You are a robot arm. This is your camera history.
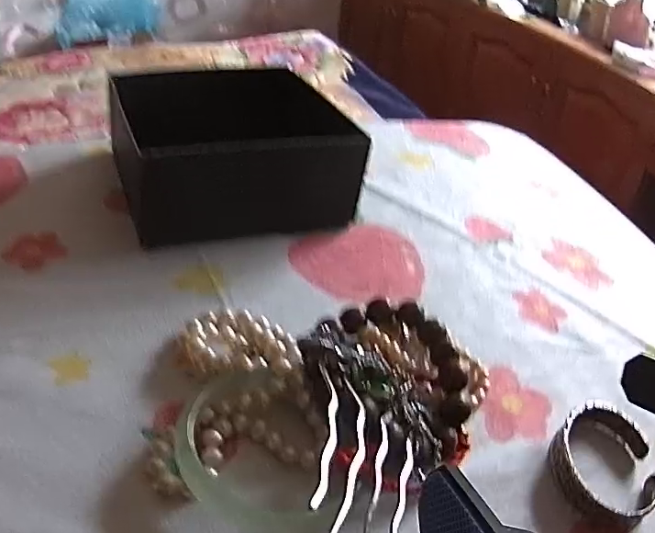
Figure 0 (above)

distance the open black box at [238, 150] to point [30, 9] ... 196.6 centimeters
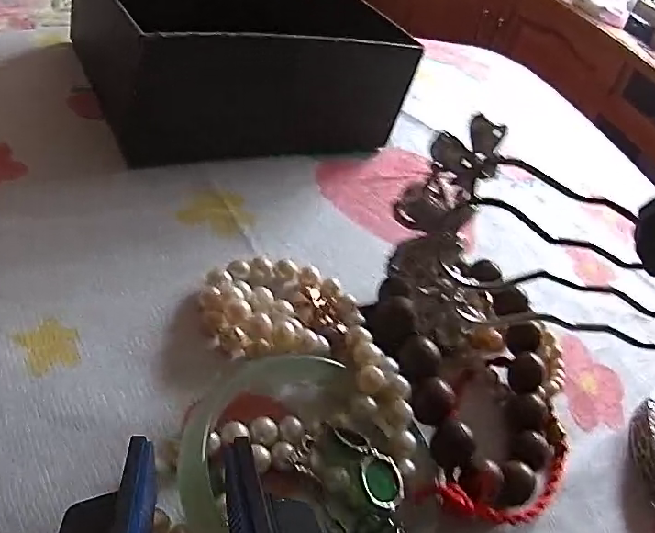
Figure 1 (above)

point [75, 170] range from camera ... 19.5 centimeters
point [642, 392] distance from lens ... 21.6 centimeters
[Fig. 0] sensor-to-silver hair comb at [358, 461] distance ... 19.0 centimeters
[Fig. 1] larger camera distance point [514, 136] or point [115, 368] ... point [514, 136]
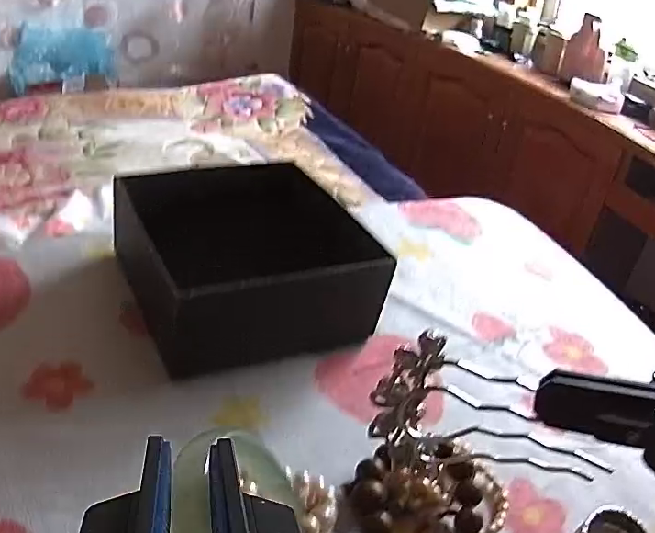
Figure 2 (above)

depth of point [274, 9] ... 217.7 centimeters
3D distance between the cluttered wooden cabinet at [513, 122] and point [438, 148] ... 31.7 centimeters
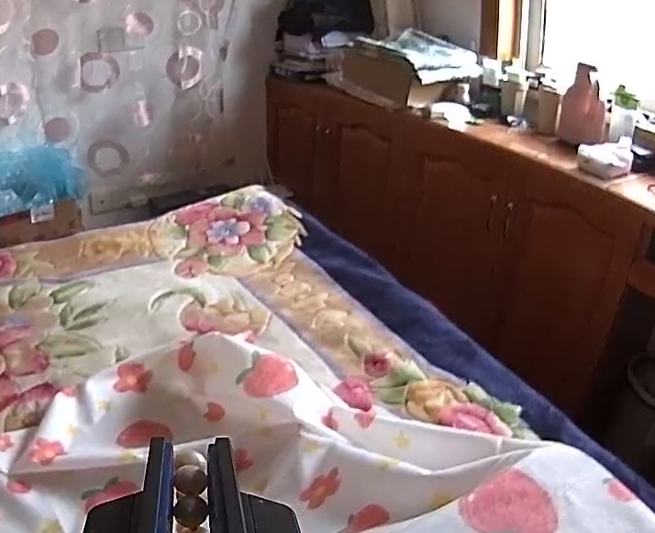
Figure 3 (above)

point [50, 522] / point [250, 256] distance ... 76.5 centimeters
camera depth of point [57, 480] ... 63.4 centimeters
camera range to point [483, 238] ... 154.7 centimeters
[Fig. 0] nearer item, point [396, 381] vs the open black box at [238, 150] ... point [396, 381]
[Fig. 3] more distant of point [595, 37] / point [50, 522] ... point [595, 37]
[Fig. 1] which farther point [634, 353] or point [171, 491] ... point [634, 353]
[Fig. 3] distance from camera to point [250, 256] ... 125.0 centimeters
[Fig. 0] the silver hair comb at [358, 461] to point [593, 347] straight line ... 17.3 centimeters
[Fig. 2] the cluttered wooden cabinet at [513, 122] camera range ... 152.1 centimeters
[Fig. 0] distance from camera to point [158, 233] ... 28.0 centimeters
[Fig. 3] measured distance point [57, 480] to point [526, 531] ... 57.6 centimeters
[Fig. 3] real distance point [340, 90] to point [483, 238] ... 74.3 centimeters
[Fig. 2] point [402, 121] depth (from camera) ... 189.5 centimeters
